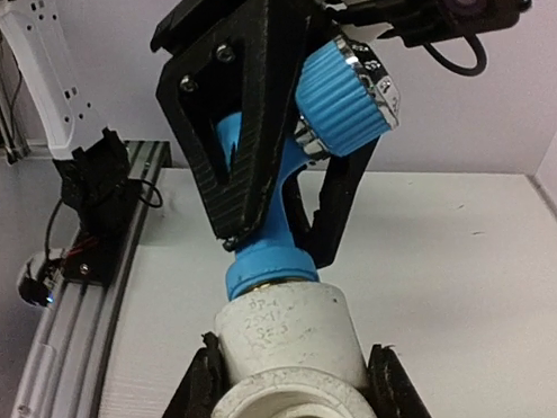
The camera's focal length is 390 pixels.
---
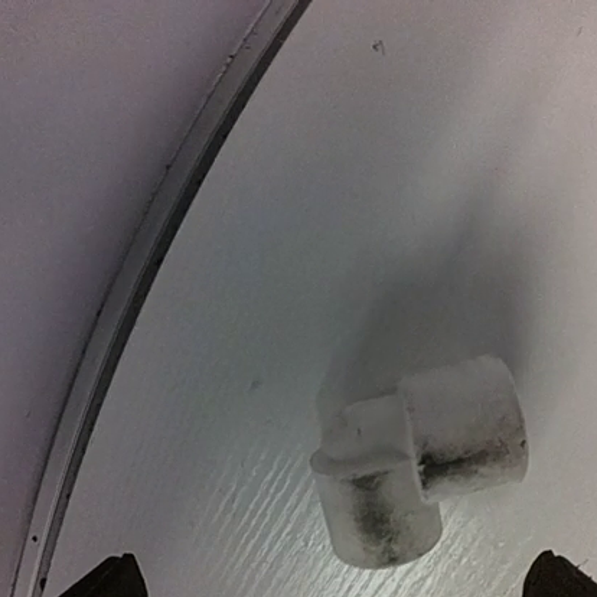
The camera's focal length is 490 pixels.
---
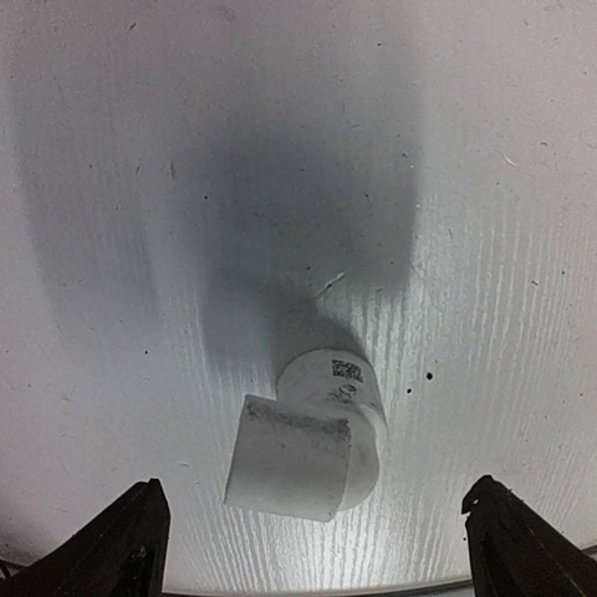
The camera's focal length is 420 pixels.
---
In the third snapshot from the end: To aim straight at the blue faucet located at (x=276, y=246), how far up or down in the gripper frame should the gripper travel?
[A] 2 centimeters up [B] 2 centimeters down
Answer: [A]
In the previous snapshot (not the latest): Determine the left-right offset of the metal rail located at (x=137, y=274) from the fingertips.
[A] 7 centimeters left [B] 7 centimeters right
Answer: [A]
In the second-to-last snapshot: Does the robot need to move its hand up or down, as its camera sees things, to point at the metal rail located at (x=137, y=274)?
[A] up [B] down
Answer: [A]
